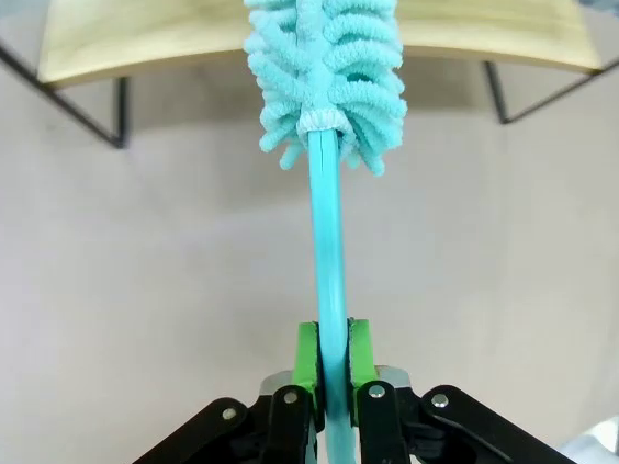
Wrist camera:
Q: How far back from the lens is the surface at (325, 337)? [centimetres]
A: 13.1 cm
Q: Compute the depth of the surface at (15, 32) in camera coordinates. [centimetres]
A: 33.6 cm
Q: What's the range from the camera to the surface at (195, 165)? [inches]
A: 14.1 in
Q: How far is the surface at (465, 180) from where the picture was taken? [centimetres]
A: 39.0 cm
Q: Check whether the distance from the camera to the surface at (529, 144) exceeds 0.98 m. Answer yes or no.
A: No
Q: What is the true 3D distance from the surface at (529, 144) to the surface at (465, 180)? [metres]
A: 0.104 m
